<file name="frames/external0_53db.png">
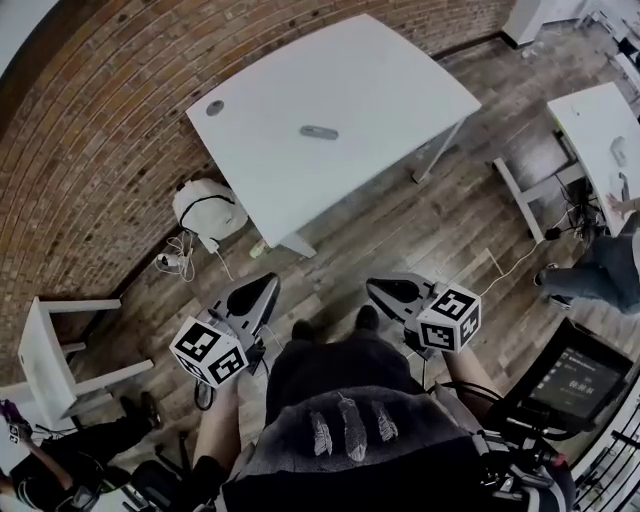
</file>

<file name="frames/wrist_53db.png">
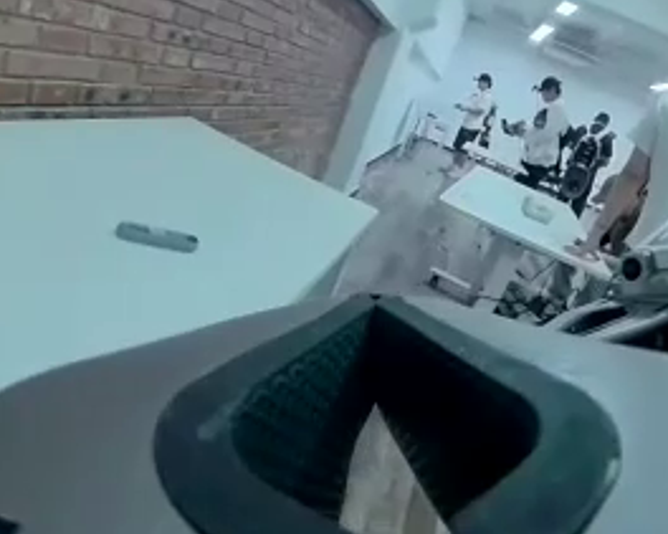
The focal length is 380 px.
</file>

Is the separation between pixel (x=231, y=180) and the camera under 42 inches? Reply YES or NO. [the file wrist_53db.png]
YES.
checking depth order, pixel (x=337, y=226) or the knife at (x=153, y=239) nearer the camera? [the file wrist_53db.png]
The knife at (x=153, y=239), by the look of it.
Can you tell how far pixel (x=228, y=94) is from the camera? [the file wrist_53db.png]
It's about 49.2 inches away.
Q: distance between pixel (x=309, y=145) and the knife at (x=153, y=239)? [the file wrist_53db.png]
About 76.2 inches apart.
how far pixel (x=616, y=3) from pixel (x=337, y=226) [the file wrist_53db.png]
My estimate is 103.1 inches.
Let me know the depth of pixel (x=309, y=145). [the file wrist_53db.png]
89.8 inches from the camera.
